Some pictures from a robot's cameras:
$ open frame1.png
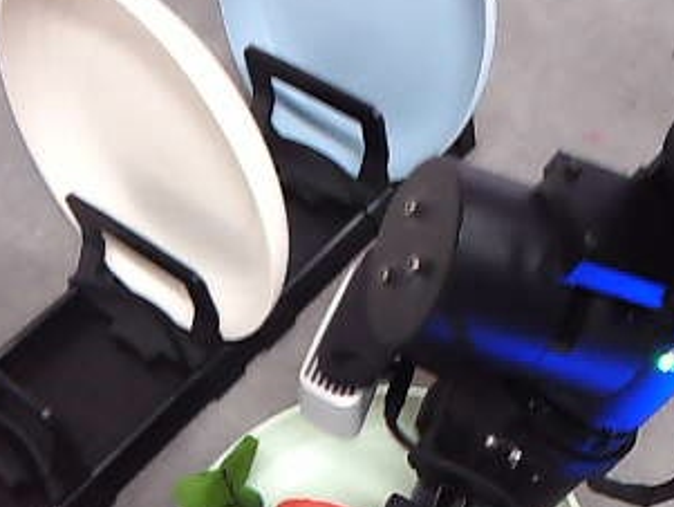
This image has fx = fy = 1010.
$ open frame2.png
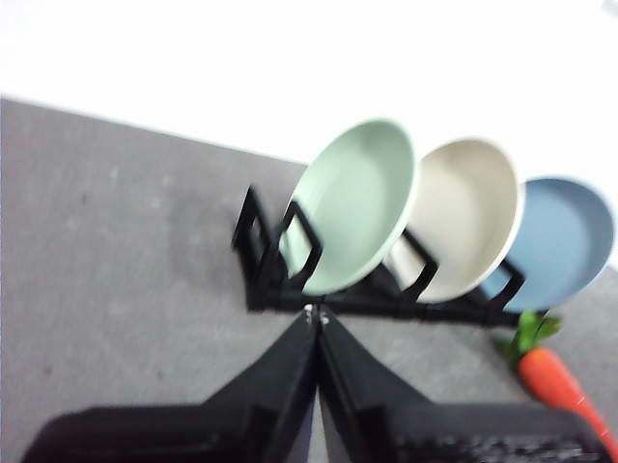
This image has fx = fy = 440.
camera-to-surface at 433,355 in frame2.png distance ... 0.469 m.
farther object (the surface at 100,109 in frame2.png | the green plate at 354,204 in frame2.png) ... The surface at 100,109 in frame2.png.
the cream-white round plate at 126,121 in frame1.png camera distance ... 0.539 m.
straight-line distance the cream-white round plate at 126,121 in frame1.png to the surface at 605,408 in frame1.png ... 0.318 m.
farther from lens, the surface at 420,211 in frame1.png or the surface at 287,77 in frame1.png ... The surface at 287,77 in frame1.png.
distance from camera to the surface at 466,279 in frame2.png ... 0.469 m.
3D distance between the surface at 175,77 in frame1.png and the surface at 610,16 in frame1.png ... 0.344 m.
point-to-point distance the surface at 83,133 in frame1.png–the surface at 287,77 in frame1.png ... 0.118 m.
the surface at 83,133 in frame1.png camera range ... 0.563 m.
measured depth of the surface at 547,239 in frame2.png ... 0.581 m.
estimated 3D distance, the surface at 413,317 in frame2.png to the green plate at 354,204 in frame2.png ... 0.147 m.
